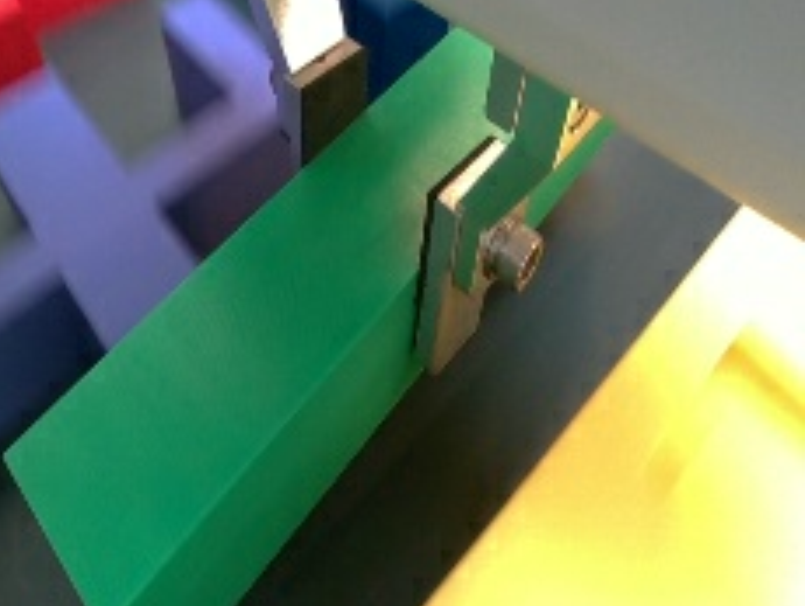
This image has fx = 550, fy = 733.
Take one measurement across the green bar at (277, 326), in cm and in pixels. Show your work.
Actual size ~ 5.2 cm
Edge pixels: (202, 267), (383, 411)
Size in the image = sqrt((383 - 202)**2 + (411 - 267)**2) = 231 px
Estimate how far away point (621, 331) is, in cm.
18.5
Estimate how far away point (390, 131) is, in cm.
13.8
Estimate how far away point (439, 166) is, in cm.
13.3
